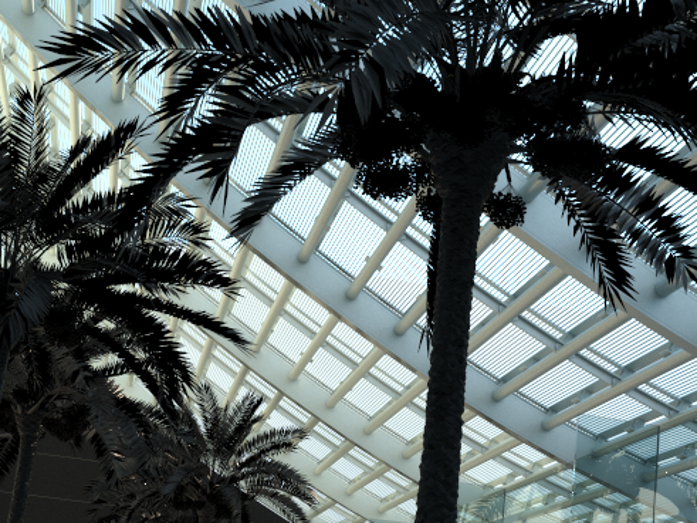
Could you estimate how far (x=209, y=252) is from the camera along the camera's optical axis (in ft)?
75.6

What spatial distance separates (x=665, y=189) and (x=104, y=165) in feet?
19.7

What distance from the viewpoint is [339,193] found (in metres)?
17.1

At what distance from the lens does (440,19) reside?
6.71 m

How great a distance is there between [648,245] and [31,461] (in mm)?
11442

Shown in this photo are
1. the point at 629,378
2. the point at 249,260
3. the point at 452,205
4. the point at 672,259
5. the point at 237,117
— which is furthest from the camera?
the point at 249,260

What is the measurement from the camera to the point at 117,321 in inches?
507

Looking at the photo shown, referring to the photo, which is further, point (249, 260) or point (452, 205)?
point (249, 260)

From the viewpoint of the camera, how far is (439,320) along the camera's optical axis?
7704 millimetres

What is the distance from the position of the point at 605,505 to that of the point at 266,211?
4.05m

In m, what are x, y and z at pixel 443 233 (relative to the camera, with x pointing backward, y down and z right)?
(-7.92, -0.17, 0.60)

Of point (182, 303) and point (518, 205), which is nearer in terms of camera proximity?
point (518, 205)

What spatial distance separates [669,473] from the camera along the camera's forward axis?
6899mm

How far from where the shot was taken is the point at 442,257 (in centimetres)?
786

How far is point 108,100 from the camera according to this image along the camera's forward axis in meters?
20.1

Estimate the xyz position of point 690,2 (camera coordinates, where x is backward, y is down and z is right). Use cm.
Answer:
(-724, -145, 195)

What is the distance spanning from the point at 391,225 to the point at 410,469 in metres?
9.60

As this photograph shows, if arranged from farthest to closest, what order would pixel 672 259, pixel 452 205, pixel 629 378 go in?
pixel 629 378 → pixel 672 259 → pixel 452 205

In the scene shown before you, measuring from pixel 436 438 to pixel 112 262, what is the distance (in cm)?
562

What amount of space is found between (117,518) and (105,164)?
2154cm

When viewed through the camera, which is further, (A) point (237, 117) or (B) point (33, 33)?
(B) point (33, 33)

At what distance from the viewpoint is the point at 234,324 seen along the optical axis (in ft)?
84.4

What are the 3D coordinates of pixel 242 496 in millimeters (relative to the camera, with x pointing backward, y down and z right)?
(-25639, 4922, -2239)
